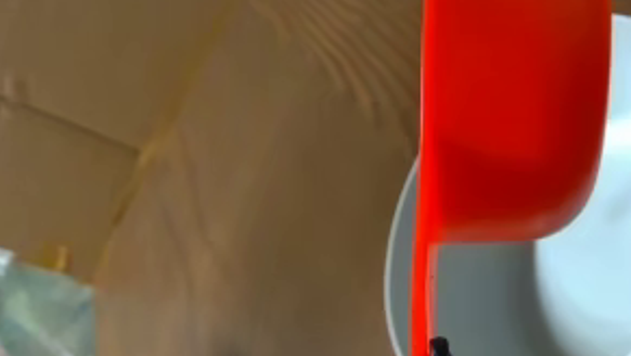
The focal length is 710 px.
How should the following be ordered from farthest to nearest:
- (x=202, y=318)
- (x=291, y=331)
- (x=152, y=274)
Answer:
(x=152, y=274)
(x=202, y=318)
(x=291, y=331)

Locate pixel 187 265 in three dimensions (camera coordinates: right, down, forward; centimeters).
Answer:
(-11.9, 8.4, 69.0)

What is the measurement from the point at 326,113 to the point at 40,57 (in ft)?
1.680

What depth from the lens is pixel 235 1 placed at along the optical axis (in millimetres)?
911

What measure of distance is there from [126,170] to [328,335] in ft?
2.094

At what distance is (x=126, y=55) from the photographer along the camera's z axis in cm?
93.9

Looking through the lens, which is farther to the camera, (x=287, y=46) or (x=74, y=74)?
(x=74, y=74)

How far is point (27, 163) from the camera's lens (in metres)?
0.964

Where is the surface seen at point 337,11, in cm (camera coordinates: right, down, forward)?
(2.1, -13.9, 60.4)

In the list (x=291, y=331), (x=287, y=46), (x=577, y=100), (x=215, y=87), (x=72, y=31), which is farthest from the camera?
(x=72, y=31)

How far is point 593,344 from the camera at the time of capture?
7.77 inches

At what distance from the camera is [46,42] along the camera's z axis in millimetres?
911

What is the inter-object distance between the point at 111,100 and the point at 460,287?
794mm

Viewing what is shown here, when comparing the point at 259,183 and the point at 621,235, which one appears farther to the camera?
the point at 259,183

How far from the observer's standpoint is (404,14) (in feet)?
1.623

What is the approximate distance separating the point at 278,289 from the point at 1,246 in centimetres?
63.6

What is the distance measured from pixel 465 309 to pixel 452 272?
0.014 meters

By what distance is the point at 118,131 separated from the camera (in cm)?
97.3

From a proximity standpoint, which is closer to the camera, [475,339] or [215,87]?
[475,339]

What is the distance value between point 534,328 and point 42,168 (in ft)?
2.822

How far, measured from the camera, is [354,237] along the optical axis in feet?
1.439

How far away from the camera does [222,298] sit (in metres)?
0.589

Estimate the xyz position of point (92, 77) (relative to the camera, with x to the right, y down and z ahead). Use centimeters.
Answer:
(-27.6, -12.5, 93.8)
